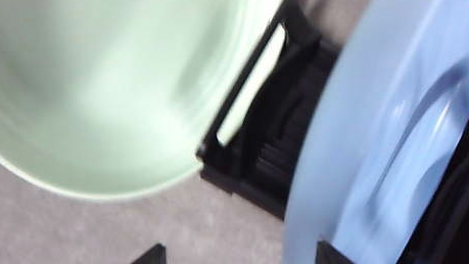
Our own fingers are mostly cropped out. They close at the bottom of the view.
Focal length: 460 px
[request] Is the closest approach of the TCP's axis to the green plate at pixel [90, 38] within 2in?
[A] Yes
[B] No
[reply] [B] No
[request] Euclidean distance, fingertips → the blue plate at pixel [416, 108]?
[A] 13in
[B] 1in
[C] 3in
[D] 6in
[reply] [D] 6in
